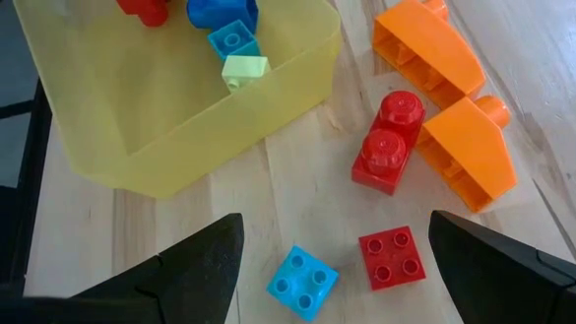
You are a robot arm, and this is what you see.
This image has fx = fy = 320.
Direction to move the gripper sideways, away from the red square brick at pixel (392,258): left.
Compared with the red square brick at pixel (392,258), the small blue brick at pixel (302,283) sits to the left in the photo.
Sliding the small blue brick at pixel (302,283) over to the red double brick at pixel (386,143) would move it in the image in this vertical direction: up.
